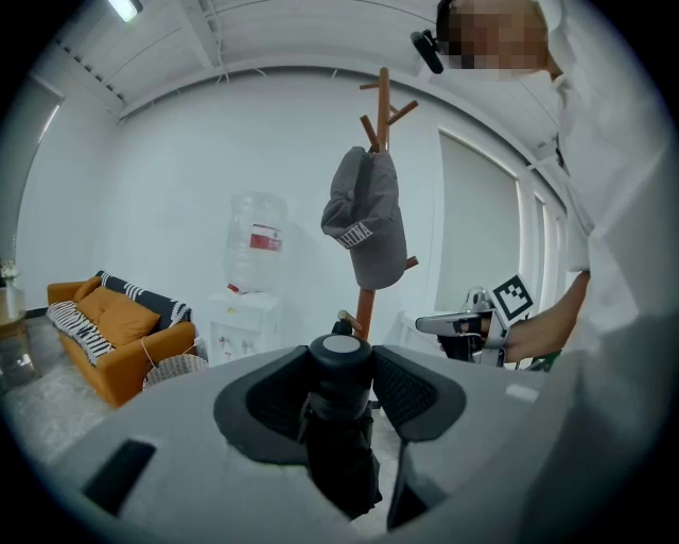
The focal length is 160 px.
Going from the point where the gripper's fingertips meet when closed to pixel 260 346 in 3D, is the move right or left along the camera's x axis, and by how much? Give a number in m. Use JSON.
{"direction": "left", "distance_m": 0.348}

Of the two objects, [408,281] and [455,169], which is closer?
[408,281]

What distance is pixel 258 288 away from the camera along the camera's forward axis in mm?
706

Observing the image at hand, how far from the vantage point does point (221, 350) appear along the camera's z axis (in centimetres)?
59.0

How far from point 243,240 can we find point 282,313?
1.562ft

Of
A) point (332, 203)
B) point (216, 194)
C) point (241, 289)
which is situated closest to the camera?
point (332, 203)

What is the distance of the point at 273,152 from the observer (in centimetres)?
87.8

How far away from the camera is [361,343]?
0.10 meters

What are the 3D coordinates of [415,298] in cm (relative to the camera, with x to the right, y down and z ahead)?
(49.7, 19.0, 98.9)

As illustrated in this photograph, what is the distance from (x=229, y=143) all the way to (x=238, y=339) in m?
1.27

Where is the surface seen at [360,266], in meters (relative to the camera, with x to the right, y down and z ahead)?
(0.038, -0.006, 0.299)

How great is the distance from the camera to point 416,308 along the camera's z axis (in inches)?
38.99

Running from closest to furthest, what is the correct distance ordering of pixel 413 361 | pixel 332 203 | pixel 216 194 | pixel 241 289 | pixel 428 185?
pixel 413 361, pixel 332 203, pixel 241 289, pixel 216 194, pixel 428 185

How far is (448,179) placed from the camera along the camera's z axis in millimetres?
1125

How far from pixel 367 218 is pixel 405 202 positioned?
35.47 inches

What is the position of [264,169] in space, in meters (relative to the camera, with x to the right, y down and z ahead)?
(-0.480, -0.639, 0.875)

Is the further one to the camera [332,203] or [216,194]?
[216,194]

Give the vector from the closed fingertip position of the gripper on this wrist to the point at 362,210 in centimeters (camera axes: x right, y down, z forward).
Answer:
(3.1, -15.3, 15.3)

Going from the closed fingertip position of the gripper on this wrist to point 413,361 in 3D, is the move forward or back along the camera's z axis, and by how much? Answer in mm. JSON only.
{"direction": "back", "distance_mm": 30}

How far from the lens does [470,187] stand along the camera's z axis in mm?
1171

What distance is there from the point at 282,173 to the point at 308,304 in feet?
2.71

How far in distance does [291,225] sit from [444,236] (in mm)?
1115

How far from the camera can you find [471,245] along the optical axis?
45.85 inches

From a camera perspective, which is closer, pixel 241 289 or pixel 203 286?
pixel 241 289

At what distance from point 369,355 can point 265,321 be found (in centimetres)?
61.7

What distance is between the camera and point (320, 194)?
0.92 m

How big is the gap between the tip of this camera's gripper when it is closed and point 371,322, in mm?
914
